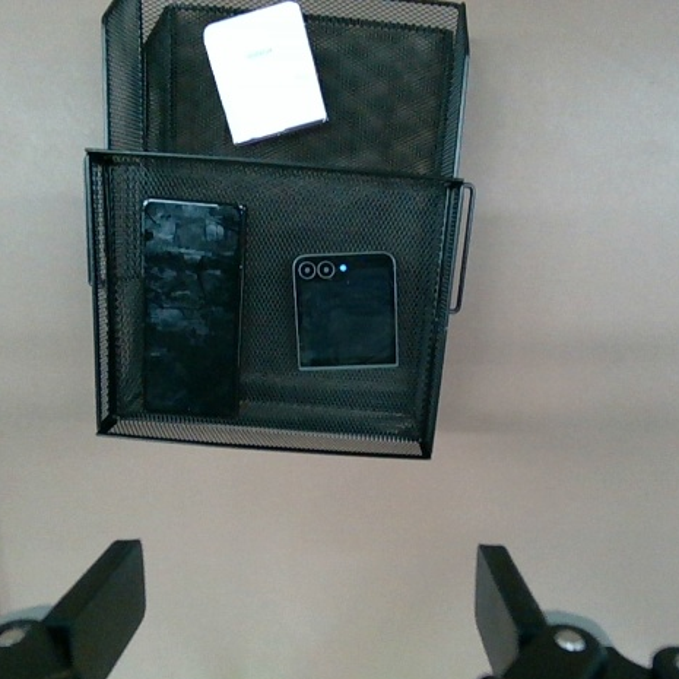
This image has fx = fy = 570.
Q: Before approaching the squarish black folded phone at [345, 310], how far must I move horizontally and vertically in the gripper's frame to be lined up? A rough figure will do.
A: Right: 1 centimetre / up: 6 centimetres
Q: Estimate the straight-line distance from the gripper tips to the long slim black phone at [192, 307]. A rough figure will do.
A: 29 centimetres
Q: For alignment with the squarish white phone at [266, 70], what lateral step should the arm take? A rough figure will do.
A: Left: 6 centimetres
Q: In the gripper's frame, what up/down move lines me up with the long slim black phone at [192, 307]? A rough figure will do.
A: Up: 6 centimetres
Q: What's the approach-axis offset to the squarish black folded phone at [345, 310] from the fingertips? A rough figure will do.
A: 24 centimetres
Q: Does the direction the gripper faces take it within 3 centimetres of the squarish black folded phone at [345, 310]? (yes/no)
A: No
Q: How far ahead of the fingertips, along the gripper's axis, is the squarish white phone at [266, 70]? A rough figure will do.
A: 32 centimetres
